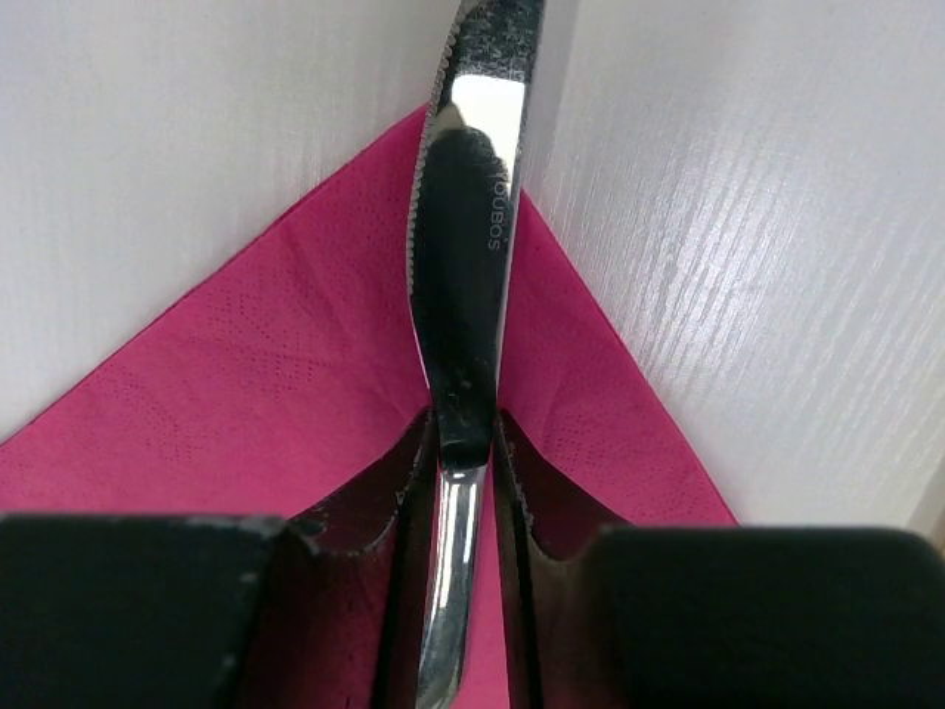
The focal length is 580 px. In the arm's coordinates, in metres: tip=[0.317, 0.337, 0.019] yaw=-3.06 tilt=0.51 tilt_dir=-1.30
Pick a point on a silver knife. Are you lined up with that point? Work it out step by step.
Silver knife: pixel (464, 203)
Where the gripper would land: (463, 423)
Error right in the image ≈ 0.002 m
Error up in the image ≈ 0.057 m
Image right, in the arm's axes = (cos(yaw), sin(yaw)) = (cos(-3.06), sin(-3.06)) = (-0.997, -0.082)
Image up, in the arm's axes = (-sin(yaw), cos(yaw)) = (0.082, -0.997)
Move = error right · image right + error up · image up = 0.002 · (-0.997, -0.082) + 0.057 · (0.082, -0.997) = (0.003, -0.057) m
New position = tip + move = (0.317, 0.337) + (0.003, -0.057) = (0.320, 0.280) m
Length of the move = √(0.003² + (-0.057)²) = 0.057 m
Lined up (within 0.02 m)? 0.057 ≥ 0.02, so no
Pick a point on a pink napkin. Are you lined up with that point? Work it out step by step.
Pink napkin: pixel (276, 380)
Where the gripper would land: (463, 423)
Error right in the image ≈ -0.049 m
Error up in the image ≈ 0.009 m
Image right, in the arm's axes = (cos(yaw), sin(yaw)) = (cos(-3.06), sin(-3.06)) = (-0.997, -0.082)
Image up, in the arm's axes = (-sin(yaw), cos(yaw)) = (0.082, -0.997)
Move = error right · image right + error up · image up = -0.049 · (-0.997, -0.082) + 0.009 · (0.082, -0.997) = (0.050, -0.005) m
New position = tip + move = (0.317, 0.337) + (0.050, -0.005) = (0.367, 0.332) m
Length of the move = √(0.050² + (-0.005)²) = 0.050 m
Lined up (within 0.02 m)? 0.050 ≥ 0.02, so no
